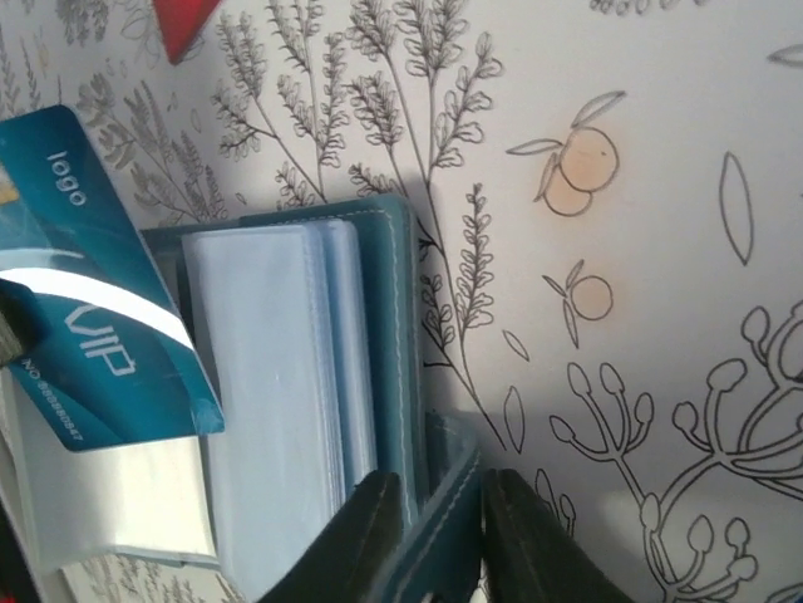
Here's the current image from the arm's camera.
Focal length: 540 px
Operator: Which direction, right or left, do you sweep the blue credit card at <16, 216> to get it farther from the gripper, as the camera sees it?
Robot: left
Operator: From the camera's view, is it false that the blue credit card at <16, 216> is to the left of the gripper?
Robot: no
